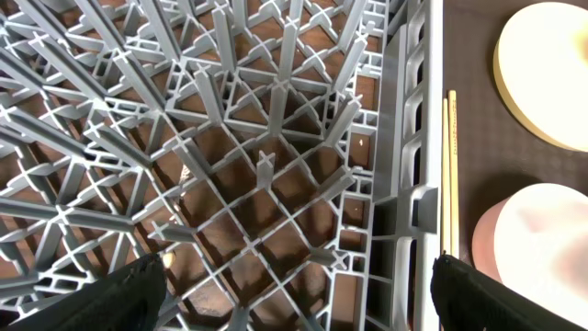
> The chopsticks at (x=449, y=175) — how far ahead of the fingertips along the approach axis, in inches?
7.4
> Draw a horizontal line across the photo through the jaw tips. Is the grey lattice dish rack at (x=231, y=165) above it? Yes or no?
Yes
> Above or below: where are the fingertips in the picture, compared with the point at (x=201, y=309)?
Above
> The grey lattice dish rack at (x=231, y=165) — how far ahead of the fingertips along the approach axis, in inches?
7.0
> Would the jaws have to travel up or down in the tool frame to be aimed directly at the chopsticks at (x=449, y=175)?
down
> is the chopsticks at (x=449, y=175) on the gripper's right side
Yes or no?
Yes
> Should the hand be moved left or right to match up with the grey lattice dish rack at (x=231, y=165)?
left
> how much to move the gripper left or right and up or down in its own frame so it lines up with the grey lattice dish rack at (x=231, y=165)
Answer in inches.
2.4 to the left and 2.0 down
